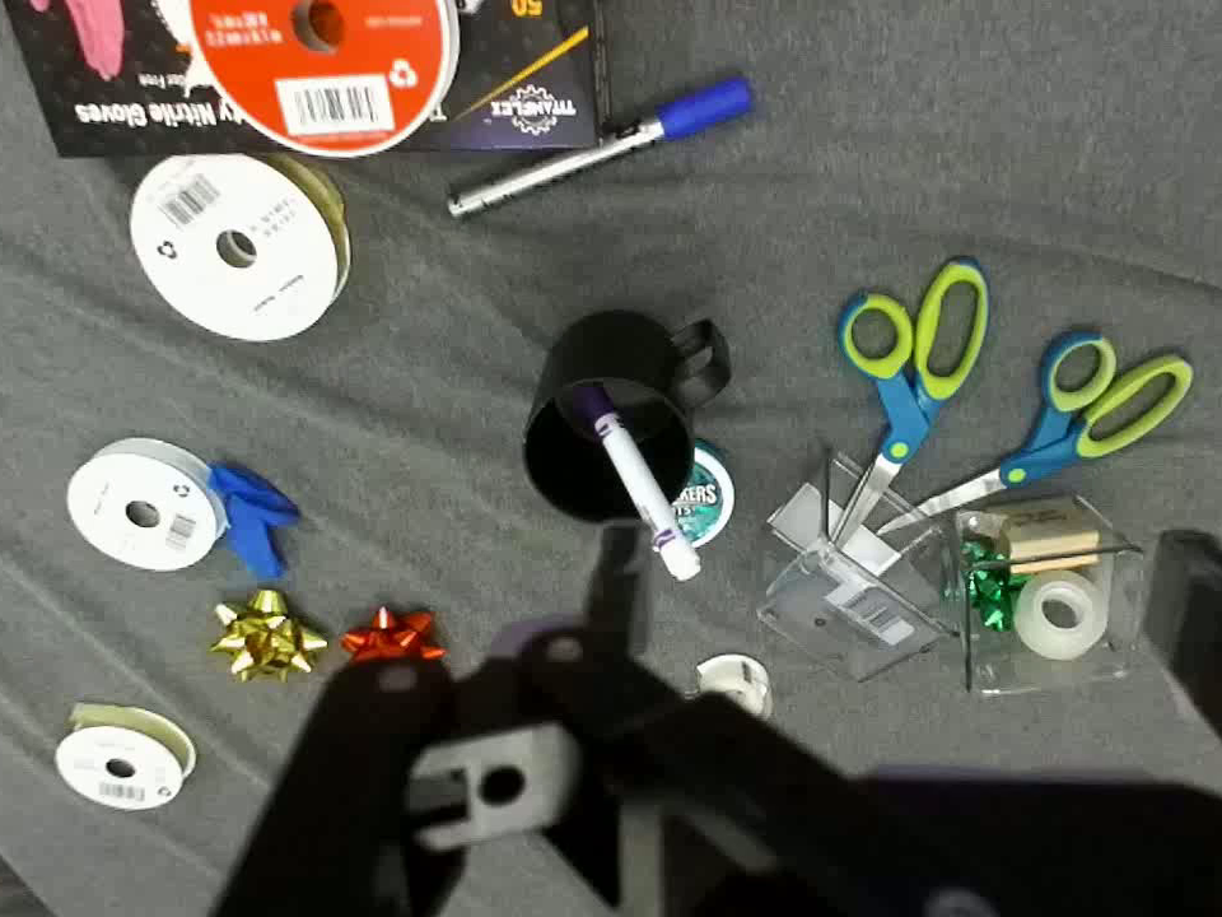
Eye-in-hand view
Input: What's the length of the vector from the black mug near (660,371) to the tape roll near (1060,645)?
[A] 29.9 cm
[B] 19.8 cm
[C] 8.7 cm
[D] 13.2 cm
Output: [A]
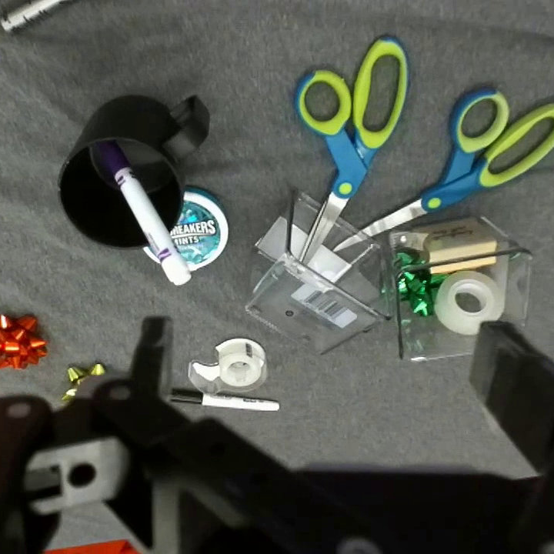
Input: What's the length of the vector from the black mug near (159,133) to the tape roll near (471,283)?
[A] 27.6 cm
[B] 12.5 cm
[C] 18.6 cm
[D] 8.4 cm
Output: [A]
